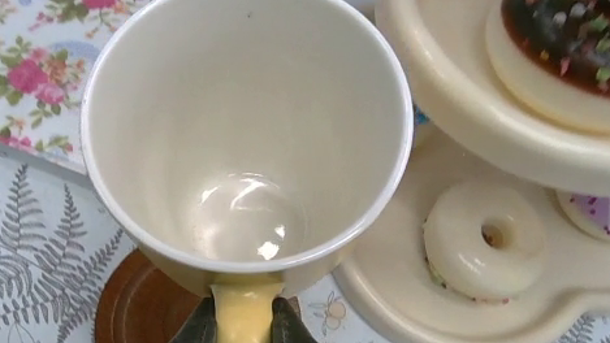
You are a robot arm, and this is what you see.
After a horizontal mirror of the image, is the white donut located at 485,242 found to the left or right of the cup located at 247,116?
Answer:
left
If the cup located at 247,116 is towed to the left on screen, is it being pulled toward the white donut located at 485,242?
Answer:
no
From the point of view of a person staring straight into this camera, is the round brown saucer located at 143,307 toward their left or right?
Answer:
right
